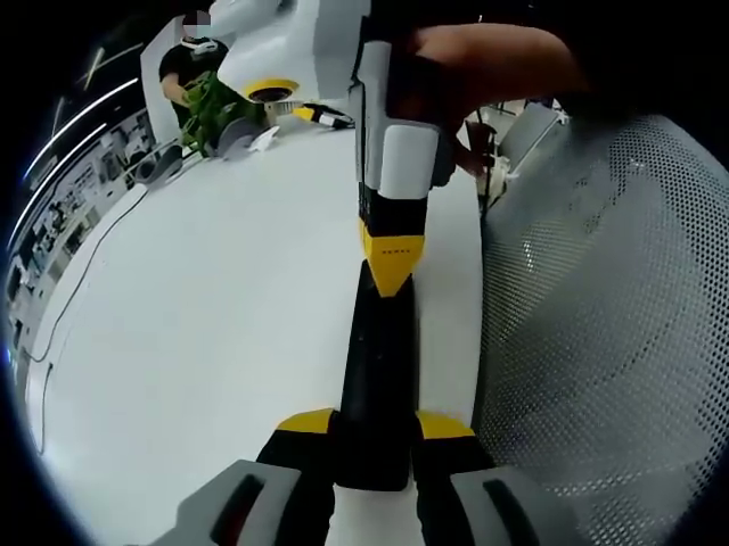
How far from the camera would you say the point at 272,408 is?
0.406 feet

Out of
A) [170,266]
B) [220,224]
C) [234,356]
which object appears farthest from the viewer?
[220,224]

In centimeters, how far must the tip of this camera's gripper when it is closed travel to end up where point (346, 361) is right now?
2.4

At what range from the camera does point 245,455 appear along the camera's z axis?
0.339 ft

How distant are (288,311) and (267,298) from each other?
0.024 m

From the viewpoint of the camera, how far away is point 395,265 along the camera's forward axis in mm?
127

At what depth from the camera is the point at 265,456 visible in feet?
0.208

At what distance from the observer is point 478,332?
155 millimetres

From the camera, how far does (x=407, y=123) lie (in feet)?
0.235

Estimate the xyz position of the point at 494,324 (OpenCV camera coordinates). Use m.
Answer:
(0.084, 0.023, 0.157)

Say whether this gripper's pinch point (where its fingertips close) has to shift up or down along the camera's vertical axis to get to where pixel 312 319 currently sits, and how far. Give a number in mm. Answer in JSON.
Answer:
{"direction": "up", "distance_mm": 32}

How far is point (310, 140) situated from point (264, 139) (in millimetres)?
100

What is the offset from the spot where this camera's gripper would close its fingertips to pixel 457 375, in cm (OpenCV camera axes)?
(5.3, 0.2, 1.3)

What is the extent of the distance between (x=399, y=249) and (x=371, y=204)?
0.095 ft

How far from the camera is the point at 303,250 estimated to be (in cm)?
20.5

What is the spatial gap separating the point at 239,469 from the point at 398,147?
12.4 cm

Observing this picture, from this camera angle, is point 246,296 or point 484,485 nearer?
point 484,485

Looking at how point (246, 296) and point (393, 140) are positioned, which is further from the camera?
point (246, 296)

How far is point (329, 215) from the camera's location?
0.236m

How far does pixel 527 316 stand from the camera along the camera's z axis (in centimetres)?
13.5

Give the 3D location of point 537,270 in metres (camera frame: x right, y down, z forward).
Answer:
(0.112, -0.015, 0.141)

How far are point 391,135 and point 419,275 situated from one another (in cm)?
12.4

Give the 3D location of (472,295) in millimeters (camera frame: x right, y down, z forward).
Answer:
(73, 2, 174)

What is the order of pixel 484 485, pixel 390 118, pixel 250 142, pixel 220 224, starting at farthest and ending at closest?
pixel 250 142 → pixel 220 224 → pixel 390 118 → pixel 484 485

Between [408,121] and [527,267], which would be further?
[527,267]

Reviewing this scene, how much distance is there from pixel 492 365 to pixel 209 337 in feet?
0.677

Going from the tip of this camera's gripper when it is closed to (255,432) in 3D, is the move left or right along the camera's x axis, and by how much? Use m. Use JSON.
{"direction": "left", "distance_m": 0.070}
